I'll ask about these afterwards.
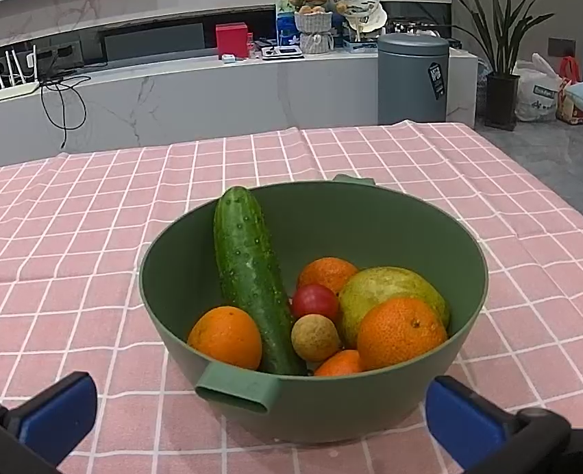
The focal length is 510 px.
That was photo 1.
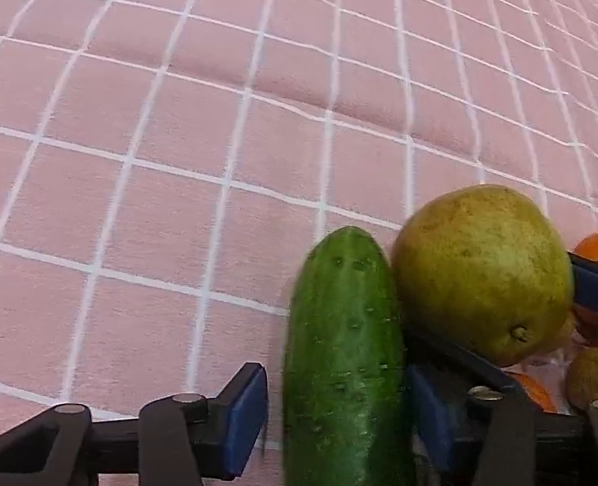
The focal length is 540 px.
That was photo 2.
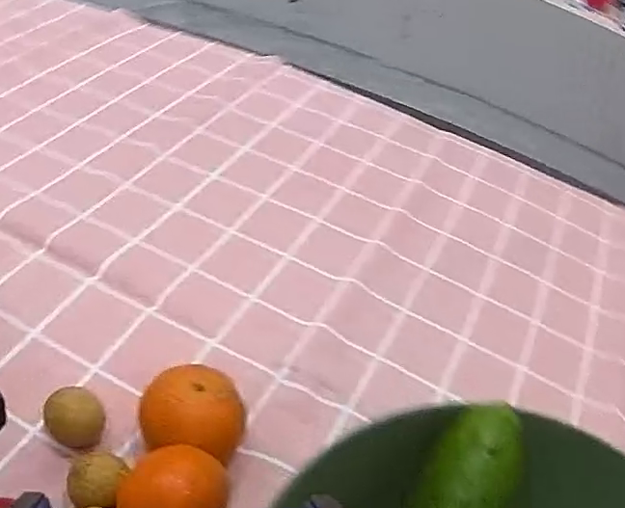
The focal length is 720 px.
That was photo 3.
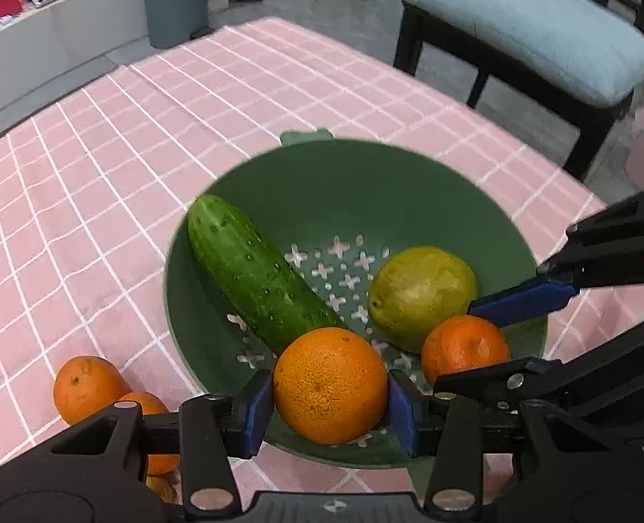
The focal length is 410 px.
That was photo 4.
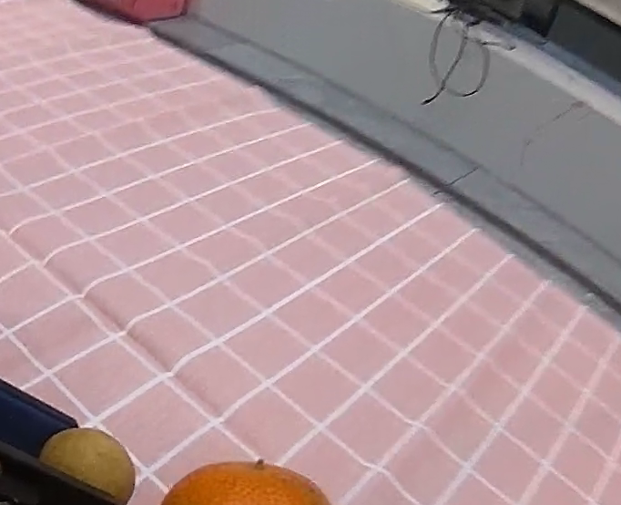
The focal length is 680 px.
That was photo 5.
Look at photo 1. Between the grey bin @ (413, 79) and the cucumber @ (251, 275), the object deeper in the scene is the grey bin.
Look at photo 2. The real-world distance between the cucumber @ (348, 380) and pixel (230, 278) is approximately 77 mm.
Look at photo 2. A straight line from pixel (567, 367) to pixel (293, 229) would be 133 mm long.
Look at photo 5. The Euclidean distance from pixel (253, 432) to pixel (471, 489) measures 124 mm.
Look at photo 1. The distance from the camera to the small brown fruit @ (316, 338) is 266 mm.
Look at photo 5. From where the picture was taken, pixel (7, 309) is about 356 mm away.
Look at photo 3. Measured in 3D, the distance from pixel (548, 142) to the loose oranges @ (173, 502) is 1554 mm.
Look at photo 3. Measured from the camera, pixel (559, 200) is 562 mm away.
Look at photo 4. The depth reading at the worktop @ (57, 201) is 310 mm.
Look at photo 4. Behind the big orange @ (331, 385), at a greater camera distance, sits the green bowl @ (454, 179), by 102 mm.
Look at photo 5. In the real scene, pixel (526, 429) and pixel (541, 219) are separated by 1299 mm, point to point.
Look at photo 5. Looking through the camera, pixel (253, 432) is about 338 mm away.
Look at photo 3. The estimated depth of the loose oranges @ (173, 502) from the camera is 243 mm.
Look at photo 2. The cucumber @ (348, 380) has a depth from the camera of 144 mm.
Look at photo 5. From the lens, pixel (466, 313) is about 480 mm away.
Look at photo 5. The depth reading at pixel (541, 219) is 1612 mm.
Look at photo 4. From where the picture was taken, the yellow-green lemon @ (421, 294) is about 211 mm away.
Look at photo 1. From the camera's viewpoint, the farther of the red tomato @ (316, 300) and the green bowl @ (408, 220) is the green bowl.
